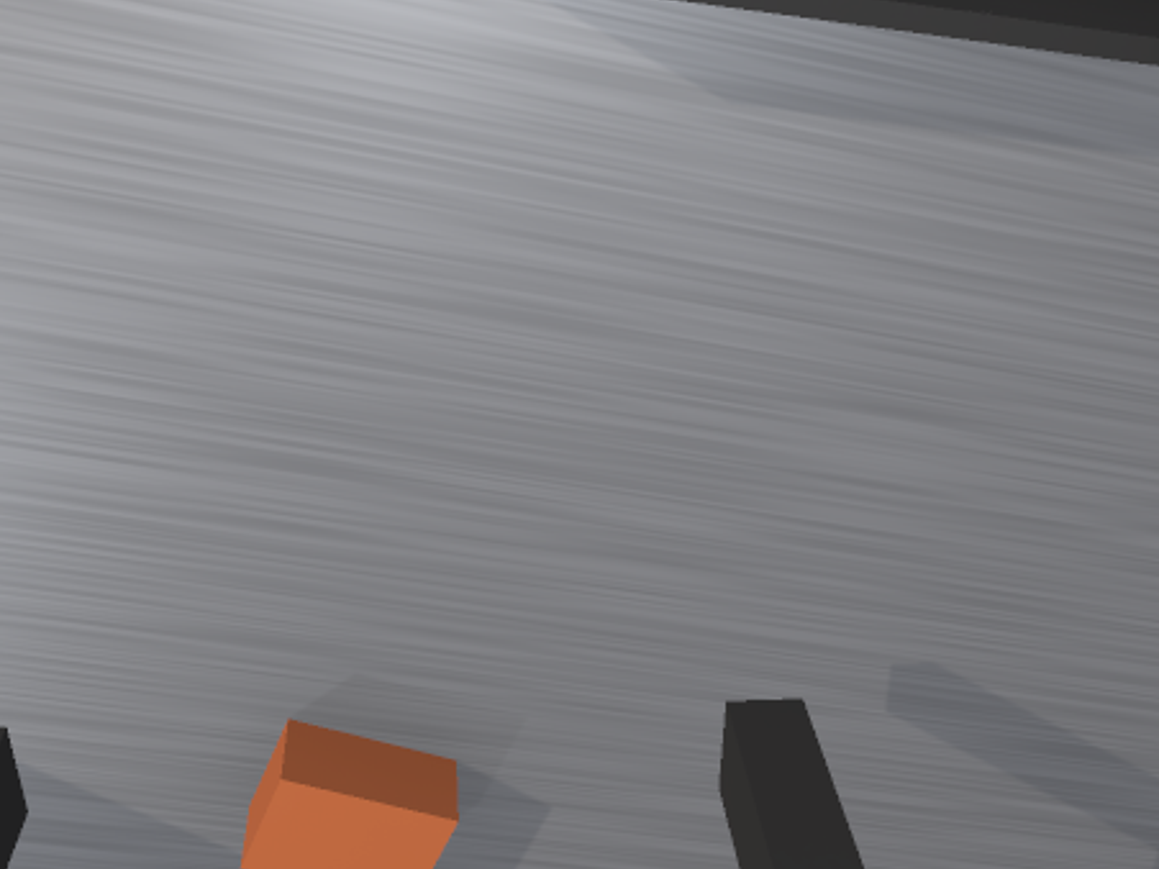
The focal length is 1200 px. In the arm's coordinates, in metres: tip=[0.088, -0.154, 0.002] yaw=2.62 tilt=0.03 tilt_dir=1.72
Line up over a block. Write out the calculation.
Block: at (350, 813)
Where the gripper would land: (390, 293)
Gap right in the image ≈ -0.013 m
Gap up in the image ≈ -0.103 m
Image right, in the arm's axes = (cos(yaw), sin(yaw)) = (cos(2.62), sin(2.62)) = (-0.867, 0.498)
Image up, in the arm's axes = (-sin(yaw), cos(yaw)) = (-0.498, -0.867)
Move = gap right × image right + gap up × image up = -0.013 × (-0.867, 0.498) + (-0.103) × (-0.498, -0.867) = (0.063, 0.083) m
Goal = tip + move = (0.088, -0.154) + (0.063, 0.083) = (0.151, -0.071) m
Length of the move = √(0.063² + 0.083²) = 0.104 m
Lined up already (within 0.02 m)? 0.104 ≥ 0.02, so no
